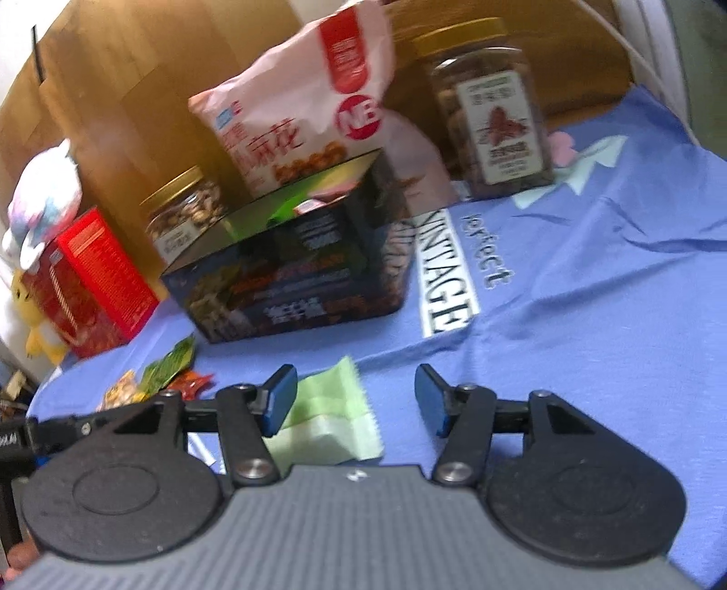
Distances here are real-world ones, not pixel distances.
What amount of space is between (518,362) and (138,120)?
49.6 cm

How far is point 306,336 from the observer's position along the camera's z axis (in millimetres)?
244

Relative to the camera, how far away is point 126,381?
269 mm

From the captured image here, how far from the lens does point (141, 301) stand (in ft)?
1.48

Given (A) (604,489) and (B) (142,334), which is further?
(B) (142,334)

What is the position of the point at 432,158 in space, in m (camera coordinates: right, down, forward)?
(0.074, -0.129, 0.301)

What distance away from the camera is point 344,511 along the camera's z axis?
46mm

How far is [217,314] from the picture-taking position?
268 millimetres

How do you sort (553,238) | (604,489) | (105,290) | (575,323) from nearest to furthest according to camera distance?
(604,489) → (575,323) → (553,238) → (105,290)

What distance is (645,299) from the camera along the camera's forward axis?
0.13m

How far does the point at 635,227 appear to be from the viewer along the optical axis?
6.35 inches

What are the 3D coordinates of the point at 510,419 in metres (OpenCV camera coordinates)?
(0.044, 0.036, 0.085)

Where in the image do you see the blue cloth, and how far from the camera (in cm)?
(591, 282), 14.8 cm

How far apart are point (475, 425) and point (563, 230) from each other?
0.18 m

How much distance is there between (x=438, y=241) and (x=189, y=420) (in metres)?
0.23

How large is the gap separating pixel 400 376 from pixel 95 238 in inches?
18.51

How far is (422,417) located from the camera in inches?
5.74

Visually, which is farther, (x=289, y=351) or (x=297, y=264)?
(x=289, y=351)
